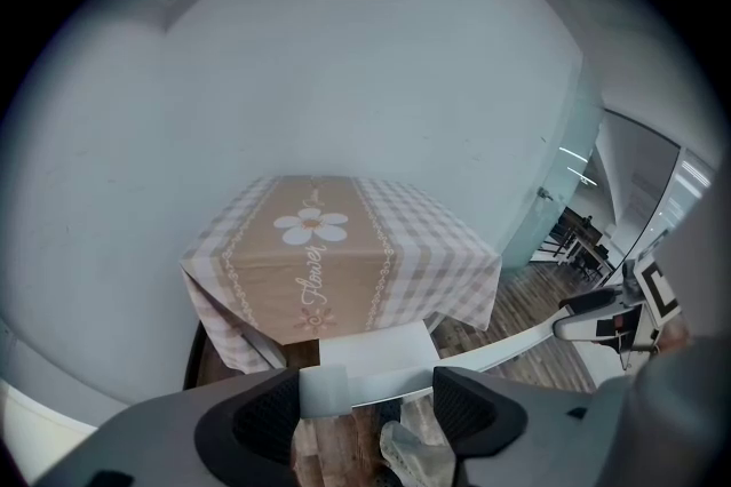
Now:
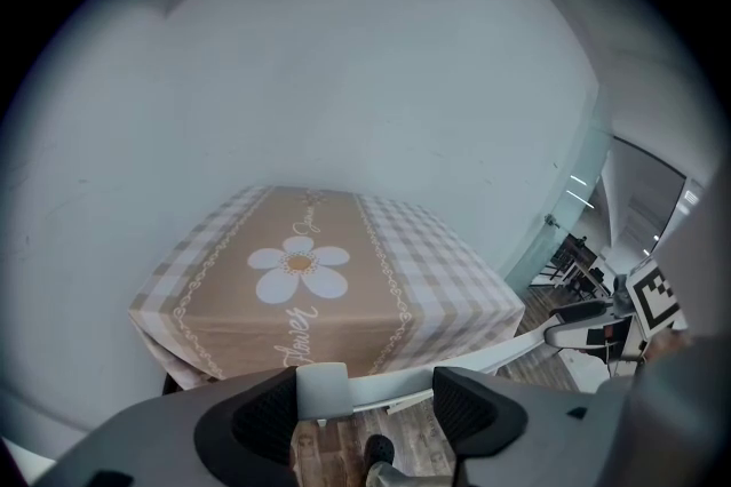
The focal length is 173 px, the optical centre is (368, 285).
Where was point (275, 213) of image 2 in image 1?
[287, 194]
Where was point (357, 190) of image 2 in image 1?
[354, 174]
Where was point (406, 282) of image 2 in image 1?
[391, 233]
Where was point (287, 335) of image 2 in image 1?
[306, 266]
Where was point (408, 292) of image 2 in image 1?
[392, 238]
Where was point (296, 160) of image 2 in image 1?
[299, 152]
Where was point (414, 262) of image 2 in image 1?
[399, 221]
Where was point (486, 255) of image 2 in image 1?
[482, 230]
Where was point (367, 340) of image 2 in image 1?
[363, 271]
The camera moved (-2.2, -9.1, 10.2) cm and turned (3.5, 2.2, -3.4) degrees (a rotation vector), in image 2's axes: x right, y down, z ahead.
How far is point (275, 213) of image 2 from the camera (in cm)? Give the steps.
Same point in image 1: (287, 194)
Lens distortion: too large to triangulate
Depth ≈ 39.4 cm
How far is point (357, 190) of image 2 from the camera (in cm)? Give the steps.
Same point in image 1: (354, 174)
Lens distortion: too large to triangulate
Depth ≈ 70.6 cm
